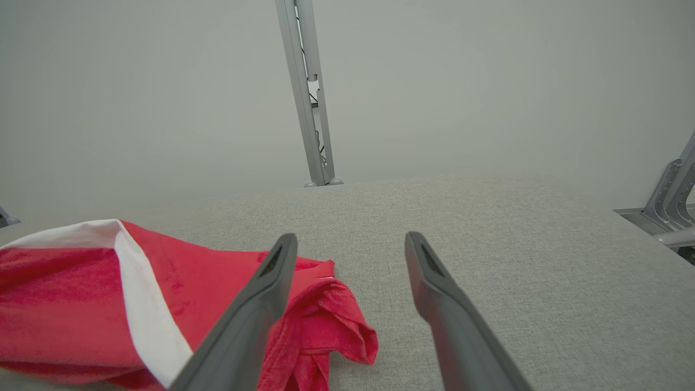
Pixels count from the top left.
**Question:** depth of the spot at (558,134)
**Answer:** about 66.4cm

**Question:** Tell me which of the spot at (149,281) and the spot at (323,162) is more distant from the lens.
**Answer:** the spot at (323,162)

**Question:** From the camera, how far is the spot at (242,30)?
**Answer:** about 55.2cm

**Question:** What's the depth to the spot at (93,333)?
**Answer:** about 17.3cm

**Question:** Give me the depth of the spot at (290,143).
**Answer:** about 68.6cm

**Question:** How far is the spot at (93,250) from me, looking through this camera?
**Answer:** about 21.4cm

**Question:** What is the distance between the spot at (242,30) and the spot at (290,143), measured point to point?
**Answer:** about 25.3cm

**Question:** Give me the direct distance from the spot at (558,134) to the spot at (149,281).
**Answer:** about 86.7cm

